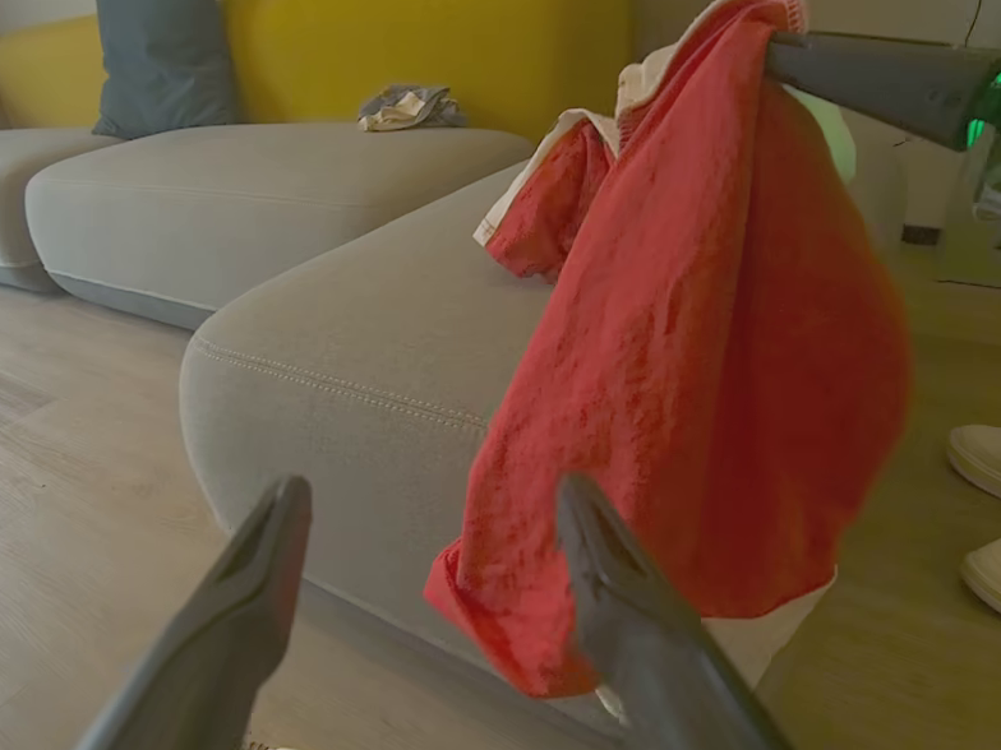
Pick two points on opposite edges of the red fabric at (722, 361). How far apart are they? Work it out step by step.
Real span: about 13.9 cm
Endpoints: (538, 328), (906, 395)
Apparent span = sqrt((906 - 538)^2 + (395 - 328)^2) = 374 px
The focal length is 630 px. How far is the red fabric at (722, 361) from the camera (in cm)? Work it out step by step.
Depth = focal length * real span / apparent span = 630 * 13.9 / 374 = 23.4 cm
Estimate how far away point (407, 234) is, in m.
0.662
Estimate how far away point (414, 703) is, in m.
0.617
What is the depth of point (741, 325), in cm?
22.7
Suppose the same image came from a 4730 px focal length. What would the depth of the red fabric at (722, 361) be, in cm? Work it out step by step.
Depth = focal length * real span / apparent span = 4730 * 13.9 / 374 = 175.8 cm
